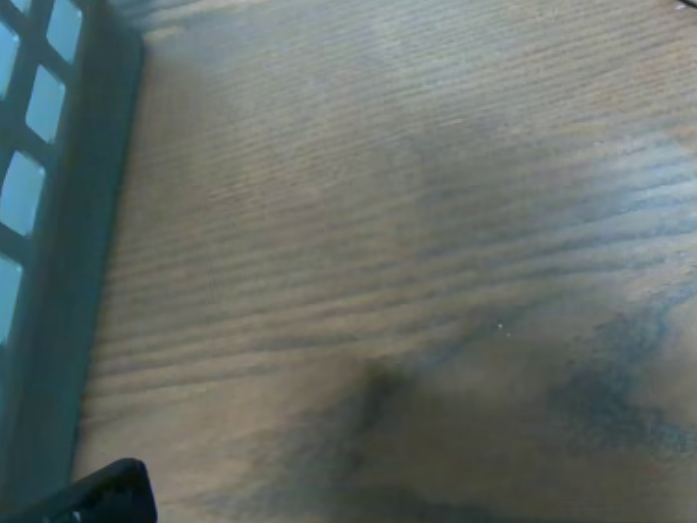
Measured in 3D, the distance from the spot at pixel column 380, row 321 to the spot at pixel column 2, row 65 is 14.4 centimeters.
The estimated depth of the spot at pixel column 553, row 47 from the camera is 22.3 centimeters.
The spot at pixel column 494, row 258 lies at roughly 19.8 centimeters from the camera.
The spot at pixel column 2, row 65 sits 20.9 centimeters from the camera.
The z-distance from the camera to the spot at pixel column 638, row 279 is 17.7 centimeters.
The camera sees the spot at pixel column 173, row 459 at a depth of 21.0 centimeters.
